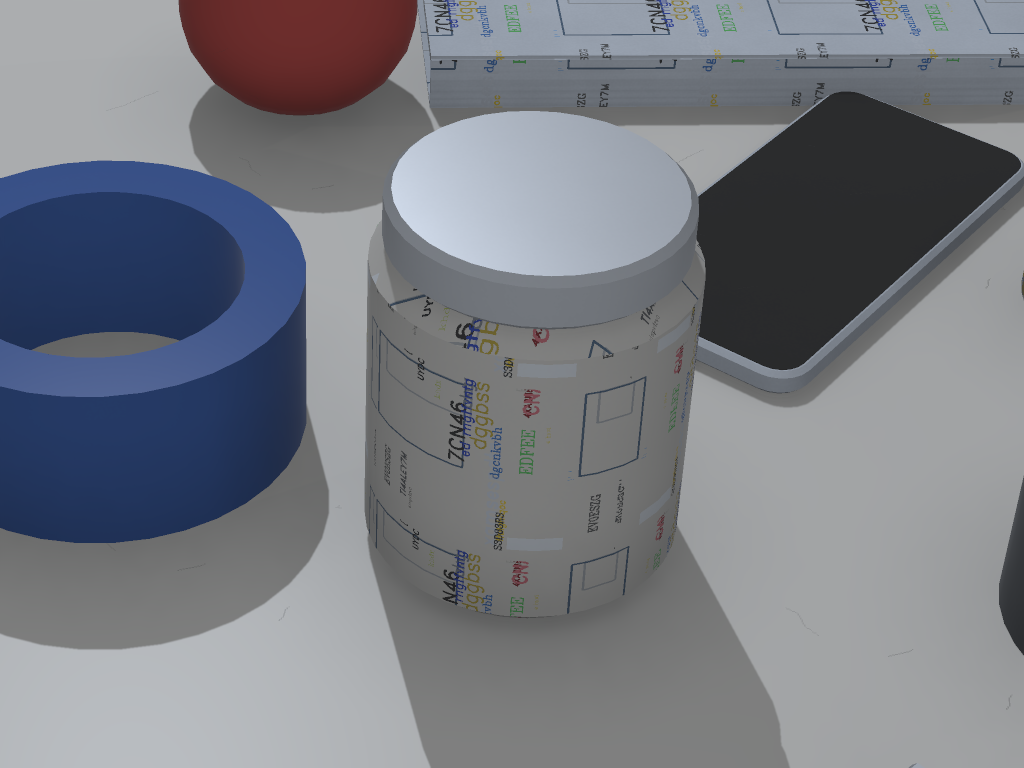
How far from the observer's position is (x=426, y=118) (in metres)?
0.805

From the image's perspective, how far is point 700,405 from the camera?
69.0 cm

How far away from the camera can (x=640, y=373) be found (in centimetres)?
57.3

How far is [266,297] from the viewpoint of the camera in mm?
639

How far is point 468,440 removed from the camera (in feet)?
1.897

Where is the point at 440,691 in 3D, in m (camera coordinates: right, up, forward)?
(-0.017, -0.075, 0.595)

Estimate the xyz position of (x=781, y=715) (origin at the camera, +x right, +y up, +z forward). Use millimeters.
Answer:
(66, -81, 594)

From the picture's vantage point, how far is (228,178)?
77.1 centimetres

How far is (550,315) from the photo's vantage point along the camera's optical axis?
0.556 m

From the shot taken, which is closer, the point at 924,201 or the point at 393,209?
the point at 393,209

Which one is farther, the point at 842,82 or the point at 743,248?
the point at 842,82

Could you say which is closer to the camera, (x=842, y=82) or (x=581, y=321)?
(x=581, y=321)

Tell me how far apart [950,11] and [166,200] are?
1.006ft

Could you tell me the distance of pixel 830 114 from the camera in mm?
803

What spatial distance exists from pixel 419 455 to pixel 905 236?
0.222 m

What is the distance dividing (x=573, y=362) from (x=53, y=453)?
0.464ft

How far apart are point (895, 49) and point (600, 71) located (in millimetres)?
100
